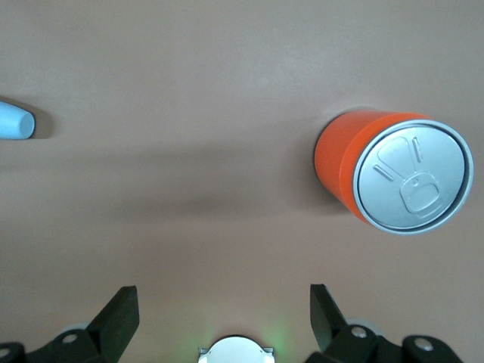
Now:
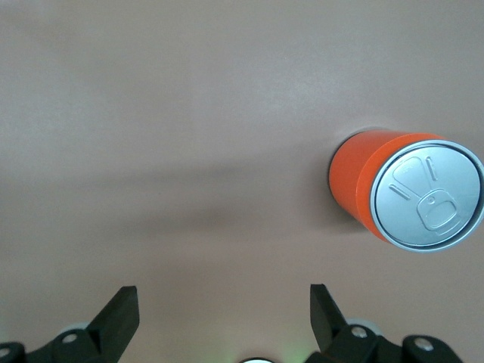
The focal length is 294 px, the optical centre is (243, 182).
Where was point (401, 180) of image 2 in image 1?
[386, 160]
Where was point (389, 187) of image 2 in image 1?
[373, 167]
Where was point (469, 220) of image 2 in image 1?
[451, 203]
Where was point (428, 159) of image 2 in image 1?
[414, 139]
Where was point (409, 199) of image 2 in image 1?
[392, 180]
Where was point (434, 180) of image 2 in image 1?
[419, 161]
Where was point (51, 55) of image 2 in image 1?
[20, 14]
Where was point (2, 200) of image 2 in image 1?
out of view
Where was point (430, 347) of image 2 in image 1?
on the gripper
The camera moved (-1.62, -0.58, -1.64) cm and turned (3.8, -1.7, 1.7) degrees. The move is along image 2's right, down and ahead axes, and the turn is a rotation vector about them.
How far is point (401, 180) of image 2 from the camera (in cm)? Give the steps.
Same point in image 1: (386, 160)
Lens distortion: small
Without the rotation = (386, 160) rotated by (-3.8, 1.7, -1.7) degrees = (396, 175)
Shift in x = 396 − 401 = -5 px, too small to triangulate
Estimated depth ≈ 40.3 cm
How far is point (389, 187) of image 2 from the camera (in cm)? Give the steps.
Same point in image 1: (373, 167)
Lens distortion: small
Without the rotation = (373, 167) rotated by (-3.8, 1.7, -1.7) degrees = (383, 182)
Shift in x = 383 − 389 = -6 px, too small to triangulate
Estimated depth ≈ 40.6 cm
